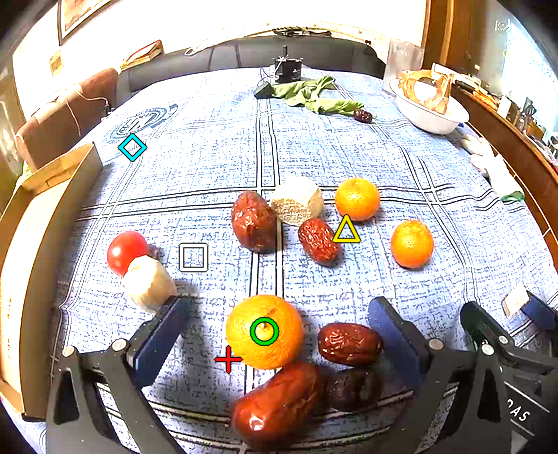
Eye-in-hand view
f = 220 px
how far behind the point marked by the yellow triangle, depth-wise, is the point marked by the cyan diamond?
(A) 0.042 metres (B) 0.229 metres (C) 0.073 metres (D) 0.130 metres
(C) 0.073 metres
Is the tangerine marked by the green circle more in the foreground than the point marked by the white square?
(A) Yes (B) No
(A) Yes
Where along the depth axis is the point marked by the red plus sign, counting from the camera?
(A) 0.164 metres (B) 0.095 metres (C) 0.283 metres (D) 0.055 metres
(B) 0.095 metres
